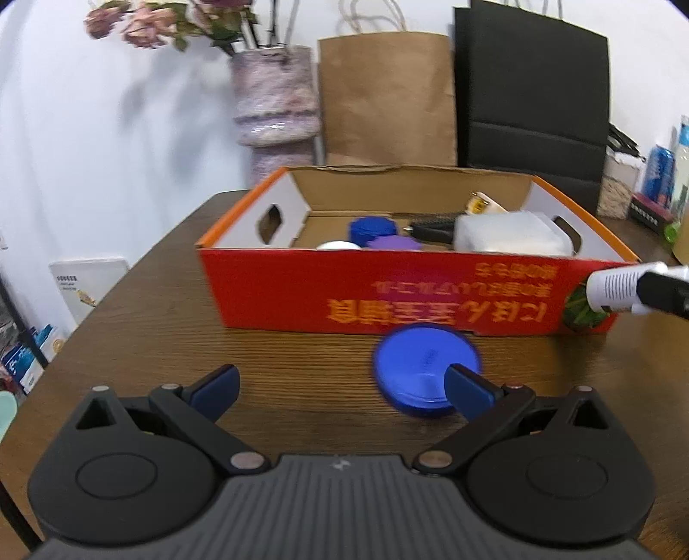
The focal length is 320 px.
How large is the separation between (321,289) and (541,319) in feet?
0.527

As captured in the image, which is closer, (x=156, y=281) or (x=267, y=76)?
(x=156, y=281)

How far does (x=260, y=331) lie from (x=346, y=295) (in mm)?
77

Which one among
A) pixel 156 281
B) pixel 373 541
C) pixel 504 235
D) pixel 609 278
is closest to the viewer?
pixel 373 541

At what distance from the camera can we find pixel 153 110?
50.0 cm

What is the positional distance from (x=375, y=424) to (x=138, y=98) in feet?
2.361

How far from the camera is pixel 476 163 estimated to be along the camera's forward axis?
411 mm

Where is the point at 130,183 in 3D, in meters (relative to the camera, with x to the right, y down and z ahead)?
(-0.487, -0.241, 0.594)

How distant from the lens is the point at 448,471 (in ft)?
0.181

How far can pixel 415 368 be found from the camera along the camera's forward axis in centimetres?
18.1

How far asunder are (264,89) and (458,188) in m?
0.292

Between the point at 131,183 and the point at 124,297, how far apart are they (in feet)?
1.548

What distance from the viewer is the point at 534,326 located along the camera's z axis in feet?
0.678

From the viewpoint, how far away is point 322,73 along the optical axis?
1.403ft

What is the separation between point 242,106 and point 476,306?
0.403 m

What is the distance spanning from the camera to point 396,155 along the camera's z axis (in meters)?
0.454

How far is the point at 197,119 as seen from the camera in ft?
1.683

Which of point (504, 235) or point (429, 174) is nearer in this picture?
point (504, 235)

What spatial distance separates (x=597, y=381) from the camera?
169mm

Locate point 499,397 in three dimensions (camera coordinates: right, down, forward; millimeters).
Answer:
(52, 37, 94)

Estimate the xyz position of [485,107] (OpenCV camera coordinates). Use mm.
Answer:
(201, -253, 366)

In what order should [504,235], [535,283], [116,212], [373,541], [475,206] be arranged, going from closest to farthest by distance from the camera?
[373,541] → [535,283] → [504,235] → [475,206] → [116,212]

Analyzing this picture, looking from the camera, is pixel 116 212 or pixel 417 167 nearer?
pixel 417 167
